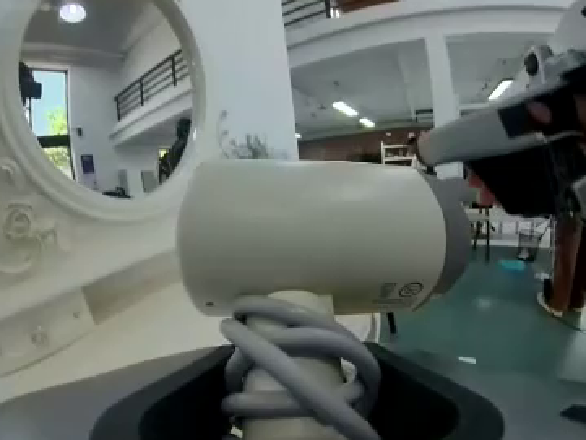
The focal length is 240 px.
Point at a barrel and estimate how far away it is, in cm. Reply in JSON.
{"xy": [315, 239], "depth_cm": 8.8}
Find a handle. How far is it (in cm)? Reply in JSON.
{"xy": [302, 437], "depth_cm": 5.9}
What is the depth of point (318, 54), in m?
2.740
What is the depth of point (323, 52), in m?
2.706
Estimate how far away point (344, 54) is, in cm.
262.5
